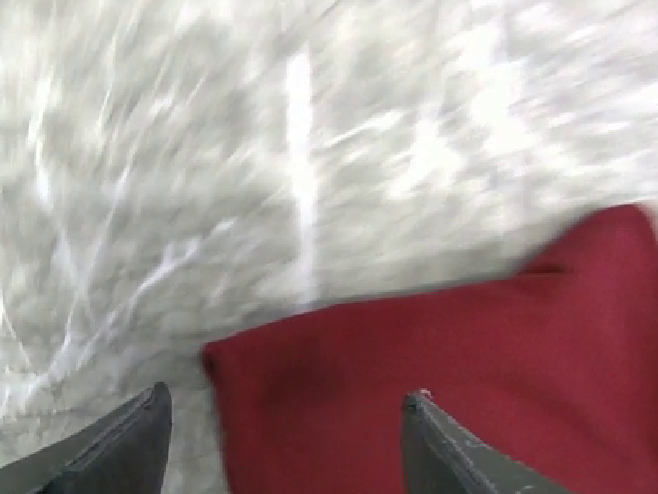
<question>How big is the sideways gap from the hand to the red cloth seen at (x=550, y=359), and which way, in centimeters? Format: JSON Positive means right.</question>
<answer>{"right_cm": 11.6}</answer>
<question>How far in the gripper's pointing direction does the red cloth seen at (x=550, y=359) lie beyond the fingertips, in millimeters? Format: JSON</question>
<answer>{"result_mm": 88}</answer>
